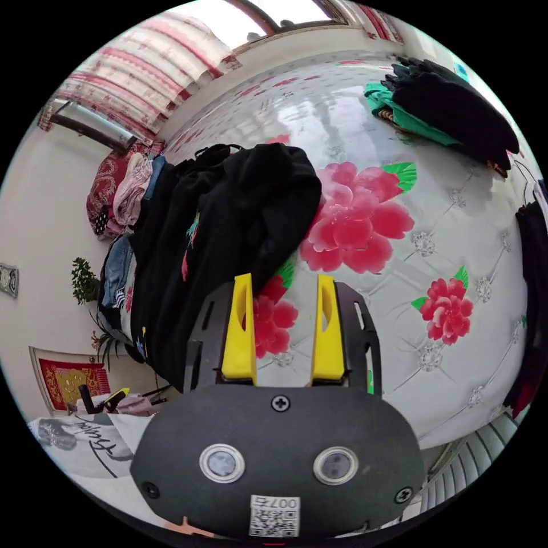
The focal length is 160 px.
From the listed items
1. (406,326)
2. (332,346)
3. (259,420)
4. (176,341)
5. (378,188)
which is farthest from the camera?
(176,341)

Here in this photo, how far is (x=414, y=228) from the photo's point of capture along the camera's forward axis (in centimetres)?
15.3

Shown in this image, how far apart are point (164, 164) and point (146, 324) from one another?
2.418 feet

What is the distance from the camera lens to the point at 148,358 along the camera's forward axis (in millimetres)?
367

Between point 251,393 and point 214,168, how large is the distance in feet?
1.504

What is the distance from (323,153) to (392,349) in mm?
338

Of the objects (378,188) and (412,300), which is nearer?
(412,300)

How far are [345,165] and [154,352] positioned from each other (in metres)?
0.609

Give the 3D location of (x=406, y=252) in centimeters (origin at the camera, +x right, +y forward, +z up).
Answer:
(16.1, 15.5, 3.5)

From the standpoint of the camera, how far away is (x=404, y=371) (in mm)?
129

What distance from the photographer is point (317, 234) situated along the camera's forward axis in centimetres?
21.6

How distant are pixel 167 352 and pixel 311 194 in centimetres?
45.0

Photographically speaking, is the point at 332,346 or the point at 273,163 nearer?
the point at 332,346

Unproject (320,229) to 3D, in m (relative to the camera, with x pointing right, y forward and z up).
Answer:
(0.064, 0.216, 0.074)

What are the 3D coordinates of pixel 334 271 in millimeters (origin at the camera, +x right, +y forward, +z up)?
(75, 196, 12)

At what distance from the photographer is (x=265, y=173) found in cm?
20.2

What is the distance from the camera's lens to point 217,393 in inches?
1.84

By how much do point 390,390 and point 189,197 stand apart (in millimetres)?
517

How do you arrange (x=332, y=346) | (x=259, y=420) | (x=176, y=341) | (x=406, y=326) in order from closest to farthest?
(x=259, y=420)
(x=332, y=346)
(x=406, y=326)
(x=176, y=341)

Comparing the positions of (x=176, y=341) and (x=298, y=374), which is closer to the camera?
(x=298, y=374)

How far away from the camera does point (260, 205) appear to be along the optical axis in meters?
0.224

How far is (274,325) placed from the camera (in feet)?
0.718

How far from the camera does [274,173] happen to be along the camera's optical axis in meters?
0.203
